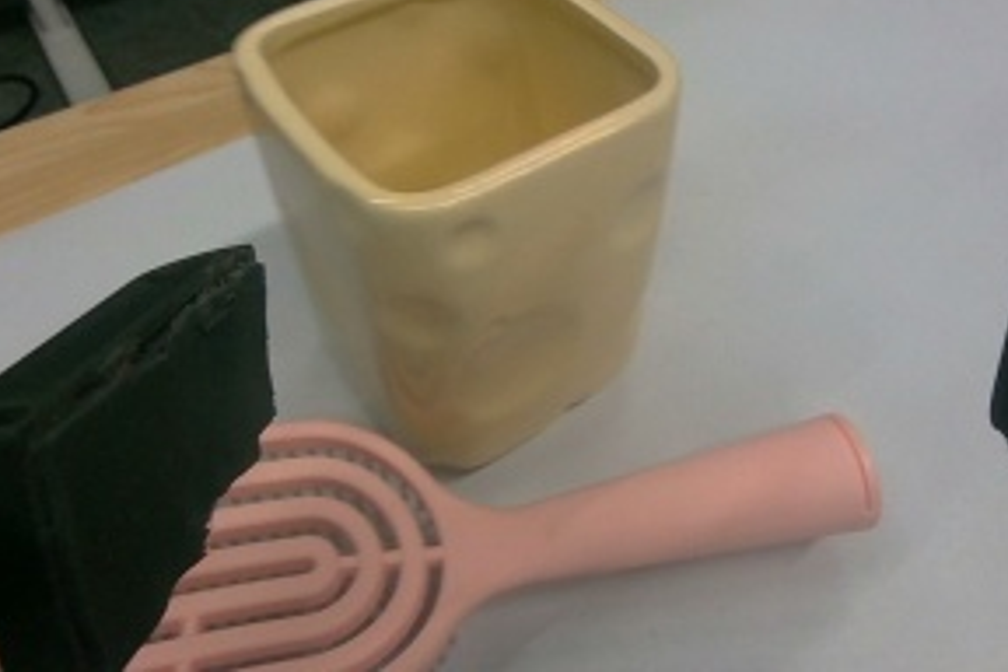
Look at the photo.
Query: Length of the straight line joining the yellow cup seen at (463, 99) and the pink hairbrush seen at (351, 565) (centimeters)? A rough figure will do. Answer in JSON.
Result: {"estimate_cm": 13}
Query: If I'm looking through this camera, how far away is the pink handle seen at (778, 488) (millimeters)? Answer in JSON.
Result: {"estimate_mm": 185}
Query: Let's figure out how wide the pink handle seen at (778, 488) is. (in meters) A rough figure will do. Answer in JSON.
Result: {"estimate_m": 0.02}
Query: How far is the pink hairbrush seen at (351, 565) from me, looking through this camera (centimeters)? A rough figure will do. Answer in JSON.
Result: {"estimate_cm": 18}
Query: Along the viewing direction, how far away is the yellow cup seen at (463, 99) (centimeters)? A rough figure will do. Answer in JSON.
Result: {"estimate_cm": 22}
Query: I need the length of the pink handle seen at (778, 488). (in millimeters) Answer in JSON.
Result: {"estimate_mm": 100}
